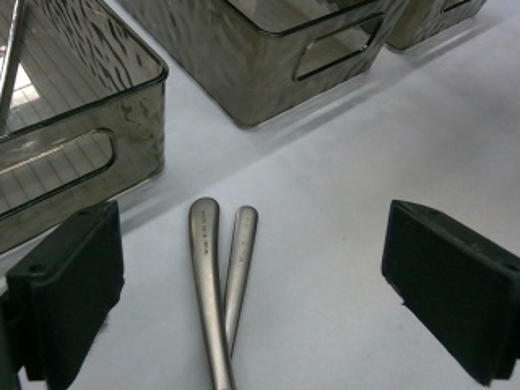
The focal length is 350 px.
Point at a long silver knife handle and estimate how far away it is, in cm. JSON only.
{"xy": [246, 216], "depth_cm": 21.2}
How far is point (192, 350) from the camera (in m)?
0.172
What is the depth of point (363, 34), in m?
0.277
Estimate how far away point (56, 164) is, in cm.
21.3
